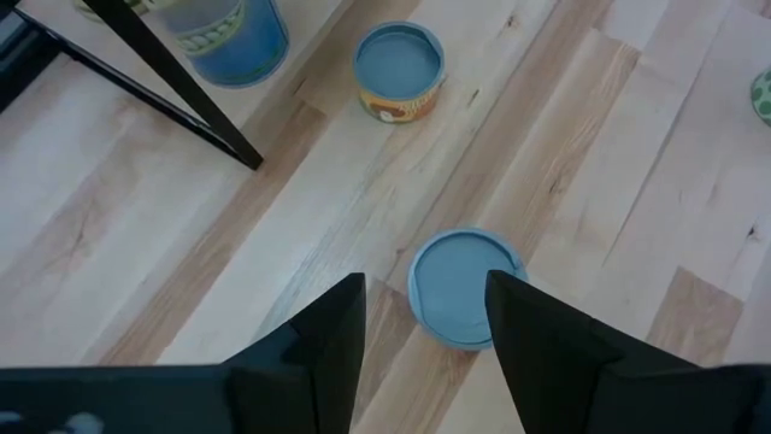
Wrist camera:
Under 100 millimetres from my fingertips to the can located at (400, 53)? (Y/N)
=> N.
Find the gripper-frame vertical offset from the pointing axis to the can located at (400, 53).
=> 73 millimetres up.
